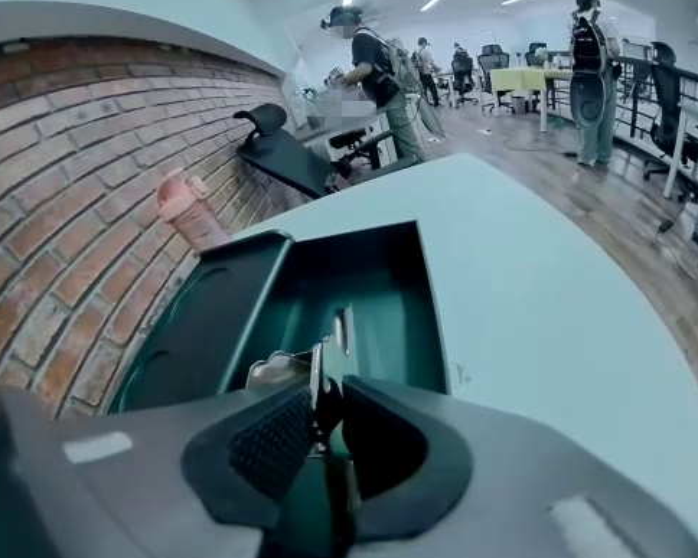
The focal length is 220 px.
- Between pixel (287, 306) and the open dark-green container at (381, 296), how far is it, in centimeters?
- 9.9 cm
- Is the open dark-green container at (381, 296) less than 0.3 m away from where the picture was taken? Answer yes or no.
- yes
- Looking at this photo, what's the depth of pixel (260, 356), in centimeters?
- 15.8 cm
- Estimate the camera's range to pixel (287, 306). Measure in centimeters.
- 22.5 cm
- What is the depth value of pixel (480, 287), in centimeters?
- 18.2 cm
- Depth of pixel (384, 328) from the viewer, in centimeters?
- 19.5 cm
